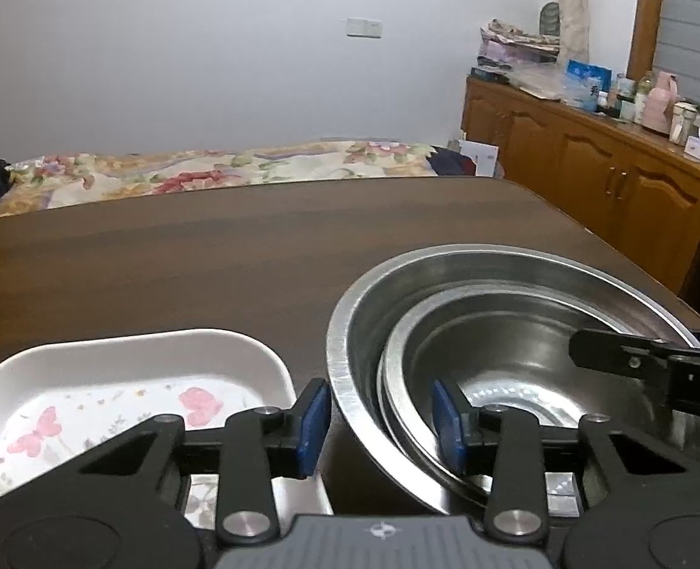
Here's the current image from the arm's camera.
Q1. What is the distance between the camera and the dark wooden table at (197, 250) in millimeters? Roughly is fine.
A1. 334 mm

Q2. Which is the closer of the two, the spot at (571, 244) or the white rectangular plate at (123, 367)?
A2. the white rectangular plate at (123, 367)

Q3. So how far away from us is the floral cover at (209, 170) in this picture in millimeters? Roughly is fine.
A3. 1281 mm

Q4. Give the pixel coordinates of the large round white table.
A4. not found

